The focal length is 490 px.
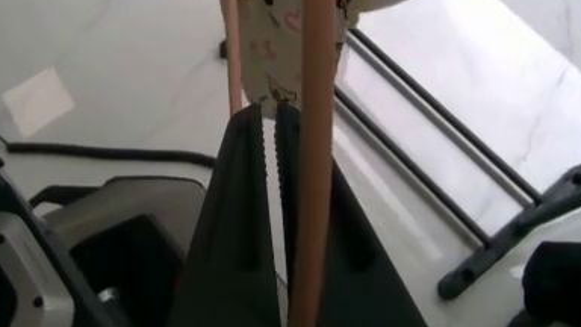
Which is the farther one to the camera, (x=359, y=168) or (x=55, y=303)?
(x=359, y=168)

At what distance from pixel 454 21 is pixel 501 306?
646 mm

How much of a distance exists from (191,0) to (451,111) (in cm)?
68.5

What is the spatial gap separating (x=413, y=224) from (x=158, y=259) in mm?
553

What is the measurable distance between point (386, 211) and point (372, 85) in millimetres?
293

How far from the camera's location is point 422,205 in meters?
1.091

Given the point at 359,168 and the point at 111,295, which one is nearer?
the point at 111,295

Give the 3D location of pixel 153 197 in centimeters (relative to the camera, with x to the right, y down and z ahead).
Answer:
(-23.3, 5.8, 81.7)

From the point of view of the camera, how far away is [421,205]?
1091 millimetres

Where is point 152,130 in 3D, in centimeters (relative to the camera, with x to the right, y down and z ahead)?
(-32.2, -7.6, 110.9)

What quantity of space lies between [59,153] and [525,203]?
1.025m

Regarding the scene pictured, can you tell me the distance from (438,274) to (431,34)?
0.557 m

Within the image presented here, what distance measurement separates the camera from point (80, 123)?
1.110 meters

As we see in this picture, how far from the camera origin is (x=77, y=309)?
37.4 cm

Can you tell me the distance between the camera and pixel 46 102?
1.125m

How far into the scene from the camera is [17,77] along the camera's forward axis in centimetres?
114.3

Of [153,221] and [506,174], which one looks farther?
[506,174]

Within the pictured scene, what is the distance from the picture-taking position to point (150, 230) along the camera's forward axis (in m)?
0.802

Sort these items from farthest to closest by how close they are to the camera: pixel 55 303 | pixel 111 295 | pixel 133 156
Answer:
pixel 133 156 → pixel 111 295 → pixel 55 303

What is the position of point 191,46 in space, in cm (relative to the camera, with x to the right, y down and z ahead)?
(-24.6, -29.2, 118.2)

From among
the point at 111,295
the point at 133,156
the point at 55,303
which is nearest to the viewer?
the point at 55,303

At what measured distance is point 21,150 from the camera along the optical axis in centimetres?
108.3

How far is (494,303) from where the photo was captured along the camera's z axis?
1.045 meters
